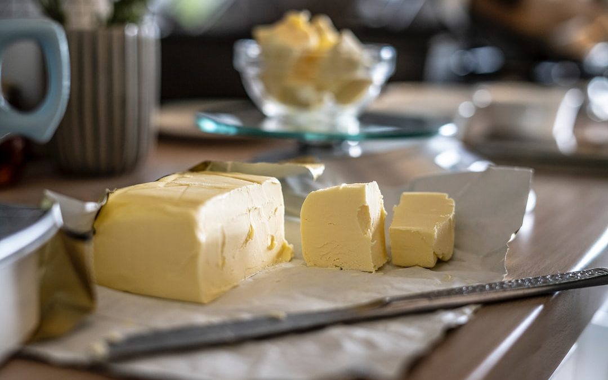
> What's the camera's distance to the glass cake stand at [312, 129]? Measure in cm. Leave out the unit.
86
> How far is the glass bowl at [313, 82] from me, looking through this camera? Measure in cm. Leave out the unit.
88
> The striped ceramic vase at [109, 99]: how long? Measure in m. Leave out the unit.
0.13
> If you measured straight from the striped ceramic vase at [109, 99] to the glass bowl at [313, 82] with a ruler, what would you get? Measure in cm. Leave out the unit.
19
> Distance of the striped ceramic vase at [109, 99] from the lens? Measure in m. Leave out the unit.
0.82
